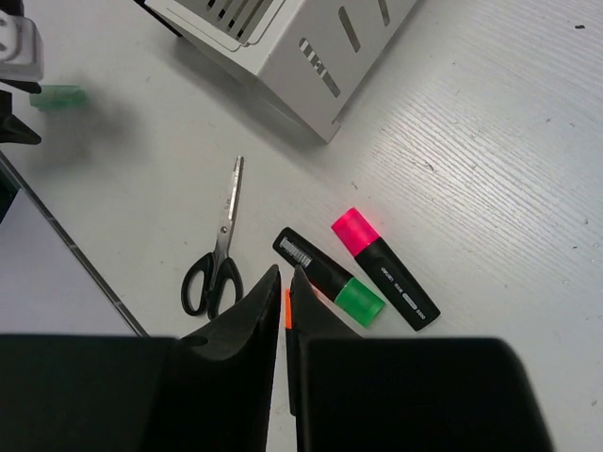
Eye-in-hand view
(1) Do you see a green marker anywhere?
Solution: yep
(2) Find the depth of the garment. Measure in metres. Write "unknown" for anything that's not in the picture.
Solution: unknown
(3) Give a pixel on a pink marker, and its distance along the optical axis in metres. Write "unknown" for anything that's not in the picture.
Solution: [381, 268], 0.284m
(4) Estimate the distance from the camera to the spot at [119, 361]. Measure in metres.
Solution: 0.032
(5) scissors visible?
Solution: yep
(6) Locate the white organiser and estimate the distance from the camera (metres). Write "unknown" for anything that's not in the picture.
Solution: [284, 46], 0.205m
